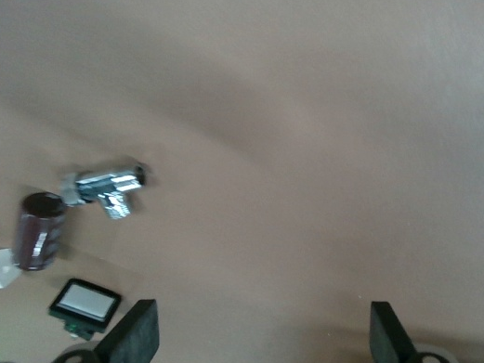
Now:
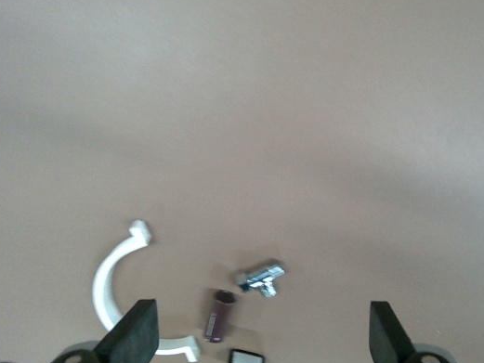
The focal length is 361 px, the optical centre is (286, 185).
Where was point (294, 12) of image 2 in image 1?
out of view
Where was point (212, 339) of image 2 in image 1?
[22, 264]
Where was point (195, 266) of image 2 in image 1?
out of view
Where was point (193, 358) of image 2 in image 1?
out of view
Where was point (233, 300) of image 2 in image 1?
[60, 212]
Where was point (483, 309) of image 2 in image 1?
[461, 298]
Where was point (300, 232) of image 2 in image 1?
[180, 121]
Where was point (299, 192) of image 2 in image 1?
[181, 43]
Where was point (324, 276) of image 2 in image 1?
[218, 203]
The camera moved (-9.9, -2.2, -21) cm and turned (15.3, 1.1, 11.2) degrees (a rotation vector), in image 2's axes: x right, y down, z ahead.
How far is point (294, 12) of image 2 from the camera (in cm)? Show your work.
In image 1: out of view, so can't triangulate
Estimated depth ~ 40.6 cm
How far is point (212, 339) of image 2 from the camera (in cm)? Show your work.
In image 1: (22, 264)
Lens distortion: small
With the camera's turn undone = (22, 264) rotated by (-15.3, -1.1, -11.2) degrees = (10, 437)
Shift in x = 10 - 212 = -202 px
Pixels from centre = 10 - 286 = -276 px
Depth = (focal length * move right - pixels from centre * move ahead) / shift = (361 * (-9.9) - (-276) * (-21)) / (-202) = (-3573.9 - 5796) / (-202) = -9369.9 / (-202) = 46.4 cm
